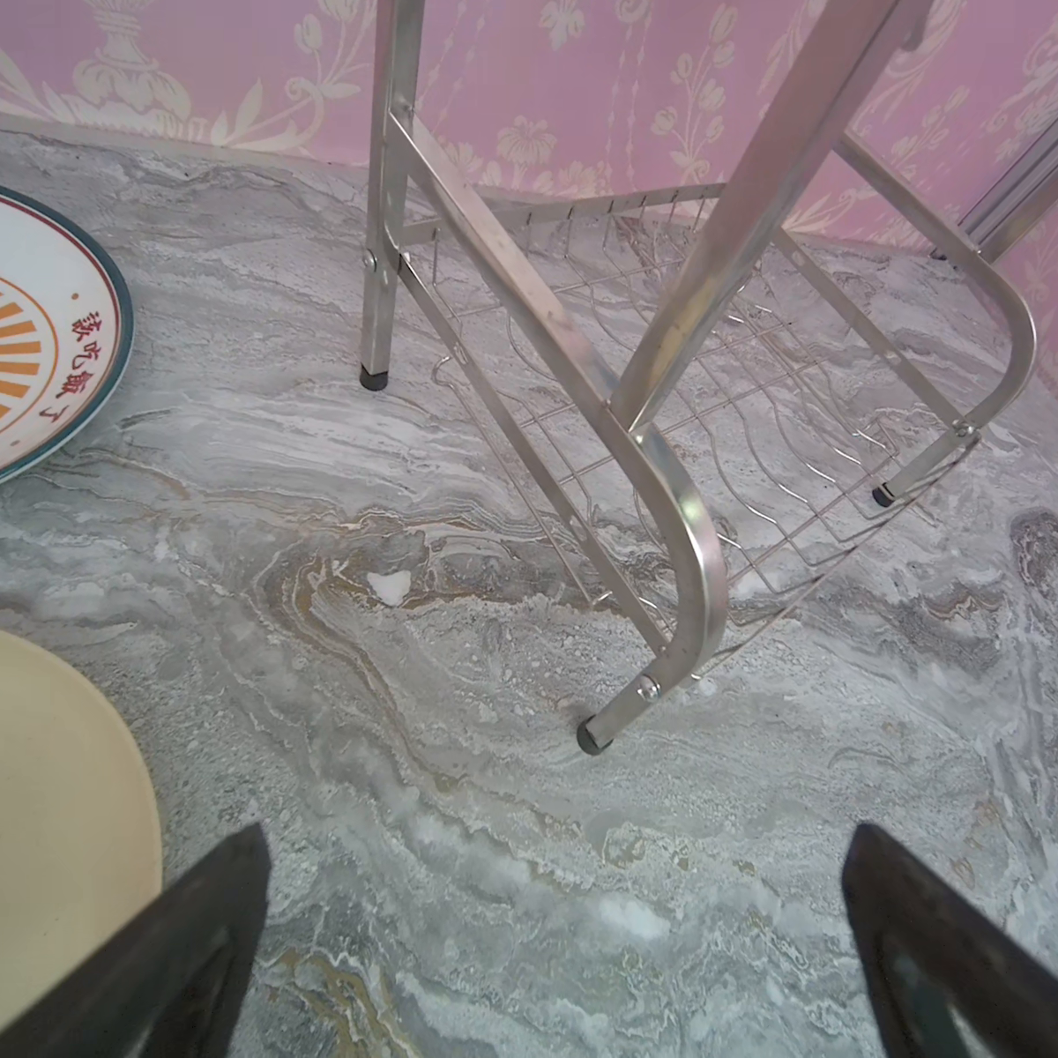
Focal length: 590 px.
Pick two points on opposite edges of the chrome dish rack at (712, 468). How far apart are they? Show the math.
Physical span: about 40.2 cm
Opposite edges: (361, 376), (1028, 376)
Span in pixels = 1028 - 361 = 667 px
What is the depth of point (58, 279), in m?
0.31
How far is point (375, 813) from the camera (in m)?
0.25
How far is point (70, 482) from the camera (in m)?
0.27
